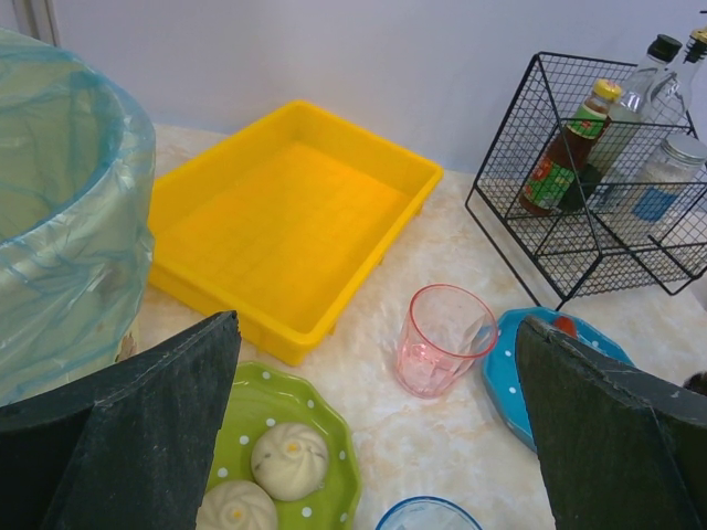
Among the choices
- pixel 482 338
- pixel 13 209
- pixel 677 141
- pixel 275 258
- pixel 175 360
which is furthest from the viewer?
pixel 677 141

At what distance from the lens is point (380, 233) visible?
0.625 meters

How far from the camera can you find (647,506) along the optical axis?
0.074 m

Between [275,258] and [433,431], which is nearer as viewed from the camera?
[433,431]

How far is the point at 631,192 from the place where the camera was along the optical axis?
2.029 ft

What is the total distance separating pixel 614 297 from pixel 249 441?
20.65 inches

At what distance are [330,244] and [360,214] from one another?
0.078m

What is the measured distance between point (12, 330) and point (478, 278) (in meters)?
0.509

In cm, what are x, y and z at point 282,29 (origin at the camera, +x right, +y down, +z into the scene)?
(-9.6, -31.6, 64.0)

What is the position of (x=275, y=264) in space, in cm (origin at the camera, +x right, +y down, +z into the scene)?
(-8.8, -0.1, 54.7)

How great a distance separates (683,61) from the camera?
580 mm

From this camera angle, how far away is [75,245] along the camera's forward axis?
0.696ft

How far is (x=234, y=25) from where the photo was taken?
0.633 m

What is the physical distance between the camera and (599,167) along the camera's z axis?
63.3 centimetres

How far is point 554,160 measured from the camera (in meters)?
0.624

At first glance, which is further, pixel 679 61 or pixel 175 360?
pixel 679 61

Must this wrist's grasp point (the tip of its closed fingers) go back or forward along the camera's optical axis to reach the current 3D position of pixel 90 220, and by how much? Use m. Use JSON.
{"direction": "forward", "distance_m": 0.067}

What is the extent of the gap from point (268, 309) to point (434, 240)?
0.259 m

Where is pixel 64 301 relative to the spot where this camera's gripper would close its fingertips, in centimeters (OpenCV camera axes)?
(-14.0, -0.2, 7.6)

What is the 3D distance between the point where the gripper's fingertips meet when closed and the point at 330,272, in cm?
41.0

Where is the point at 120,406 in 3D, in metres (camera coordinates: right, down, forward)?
(-0.040, 0.025, 0.084)

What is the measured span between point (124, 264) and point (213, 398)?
0.160m

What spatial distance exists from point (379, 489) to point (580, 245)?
19.12 inches

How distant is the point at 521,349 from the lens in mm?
139

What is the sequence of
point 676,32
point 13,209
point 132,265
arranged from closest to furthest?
point 132,265
point 13,209
point 676,32

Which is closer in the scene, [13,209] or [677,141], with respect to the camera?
[13,209]

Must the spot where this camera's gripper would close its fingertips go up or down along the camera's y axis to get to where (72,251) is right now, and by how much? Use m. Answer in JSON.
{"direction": "up", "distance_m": 0.025}
